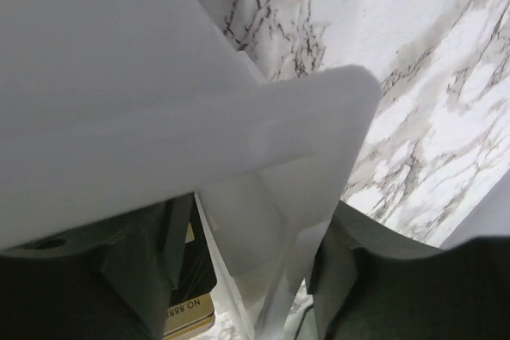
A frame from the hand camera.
Input: Looking at the gripper, is the white tray at (108, 83) off to its left or its right?
Output: left
Input: How far off is the yellow-marked card at (186, 306) from the hand's fingertips (cm)? Number only.
Output: 5.5
